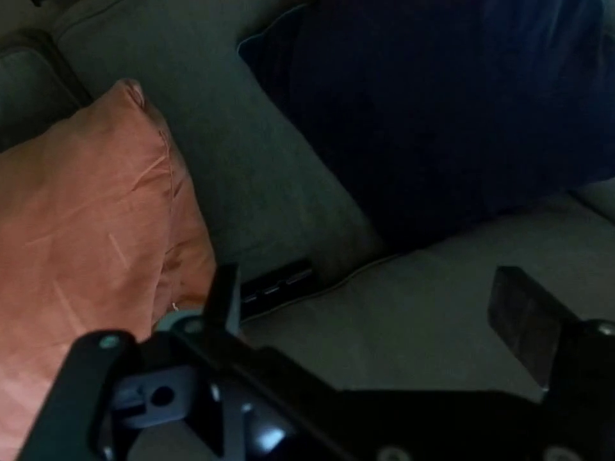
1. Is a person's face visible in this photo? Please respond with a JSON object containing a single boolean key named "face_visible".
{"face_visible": false}
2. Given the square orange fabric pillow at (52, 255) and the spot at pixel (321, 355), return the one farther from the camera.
spot at pixel (321, 355)
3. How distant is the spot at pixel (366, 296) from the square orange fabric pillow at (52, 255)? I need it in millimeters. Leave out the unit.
455
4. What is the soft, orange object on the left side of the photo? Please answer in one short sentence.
It is a pillow.
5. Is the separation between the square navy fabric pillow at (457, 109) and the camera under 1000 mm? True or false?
true
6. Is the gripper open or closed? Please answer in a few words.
The gripper is open.
